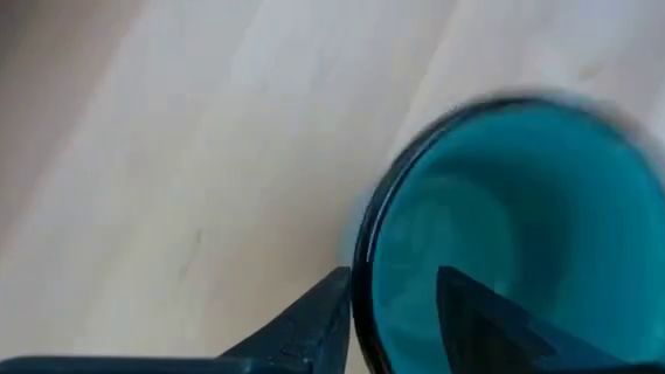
### Lateral offset, tool tip to the teal mug at x=521, y=198? (Unit: m)
0.060 meters right

### Along the direction of approach, how far does the teal mug at x=521, y=198 lie ahead of the tips? (Unit: m)
0.058 meters

